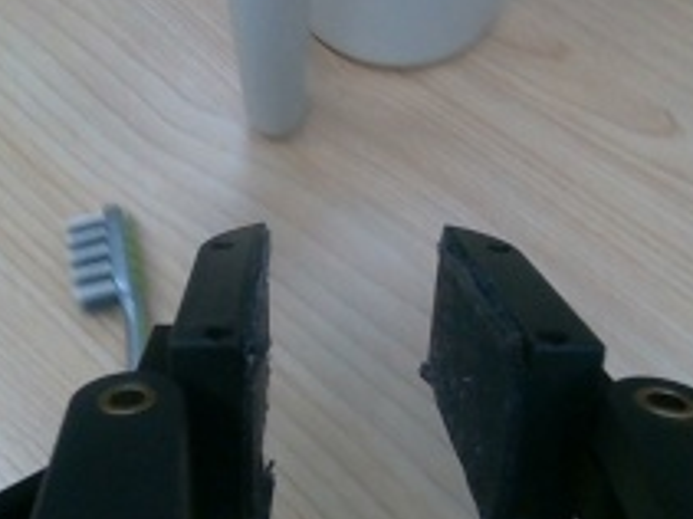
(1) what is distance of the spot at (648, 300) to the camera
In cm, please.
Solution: 20.7 cm.
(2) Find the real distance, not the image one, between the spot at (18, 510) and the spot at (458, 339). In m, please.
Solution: 0.058 m.
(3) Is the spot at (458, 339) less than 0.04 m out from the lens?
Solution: Nope.
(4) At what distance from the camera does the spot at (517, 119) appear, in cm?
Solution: 22.9 cm.
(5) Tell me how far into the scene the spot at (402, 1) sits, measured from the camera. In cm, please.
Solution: 20.0 cm.
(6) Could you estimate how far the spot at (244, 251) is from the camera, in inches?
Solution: 3.9 in.
